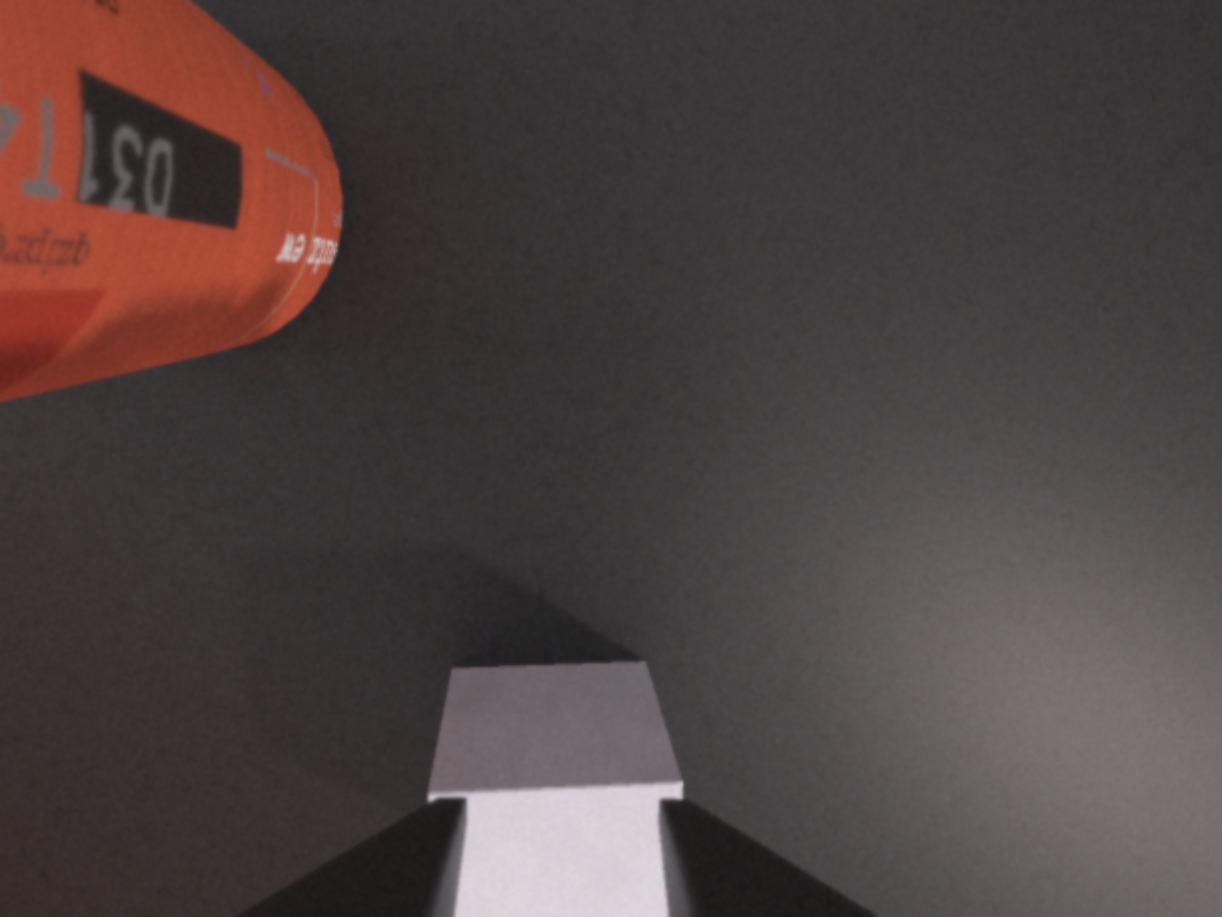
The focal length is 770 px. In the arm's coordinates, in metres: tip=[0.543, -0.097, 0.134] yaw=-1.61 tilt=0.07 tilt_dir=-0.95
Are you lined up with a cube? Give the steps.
Cube: pixel (558, 790)
Going straight down, the gripper lands at: (549, 606)
Offset right in the image ≈ 0.000 m
Offset up in the image ≈ -0.016 m
Image right, in the arm's axes = (cos(yaw), sin(yaw)) = (cos(-1.61), sin(-1.61)) = (-0.039, -0.999)
Image up, in the arm's axes = (-sin(yaw), cos(yaw)) = (0.999, -0.039)
Move = offset right × image right + offset up × image up = 0.000 × (-0.039, -0.999) + (-0.016) × (0.999, -0.039) = (-0.016, 0.001) m
Goal = tip + move = (0.543, -0.097) + (-0.016, 0.001) = (0.527, -0.096) m
Length of the move = √((-0.016)² + 0.001²) = 0.016 m
Lined up (within 0.02 m)? 0.016 < 0.02, so yes
